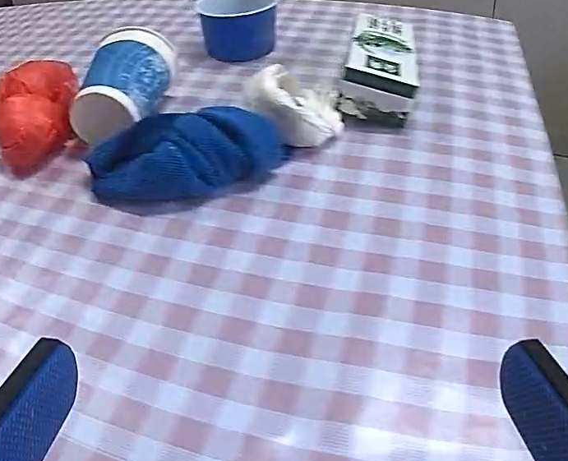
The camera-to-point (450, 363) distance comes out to 0.210 metres.
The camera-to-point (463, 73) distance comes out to 0.413 metres.
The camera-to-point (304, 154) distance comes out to 0.332 metres.
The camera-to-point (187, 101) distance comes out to 0.393 metres.
